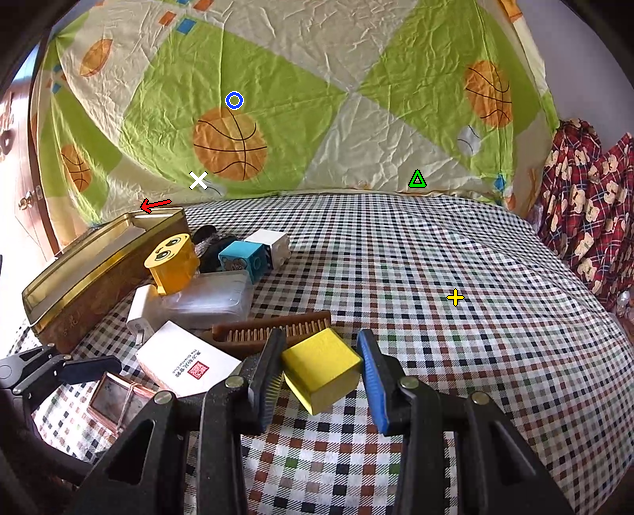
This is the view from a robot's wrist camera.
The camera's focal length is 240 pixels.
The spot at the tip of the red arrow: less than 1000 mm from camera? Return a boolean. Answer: true
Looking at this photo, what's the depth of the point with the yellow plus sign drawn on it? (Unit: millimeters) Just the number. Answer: 207
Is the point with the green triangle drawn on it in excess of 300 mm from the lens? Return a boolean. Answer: true
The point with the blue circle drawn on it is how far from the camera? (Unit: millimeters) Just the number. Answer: 350
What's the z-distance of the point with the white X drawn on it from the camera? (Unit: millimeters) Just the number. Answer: 448
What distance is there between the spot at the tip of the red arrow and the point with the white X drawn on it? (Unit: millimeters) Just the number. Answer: 204
